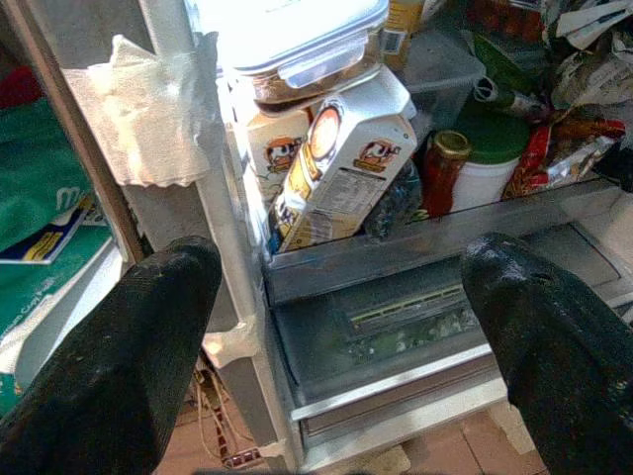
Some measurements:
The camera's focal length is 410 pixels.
### If the green lid were pushed a little toward the left edge of the frame, would it get farther from the centre?
No.

### If this photo were printed on thin paper and viewed from the back against a light, which side would the green lid be on, left or right?
Left.

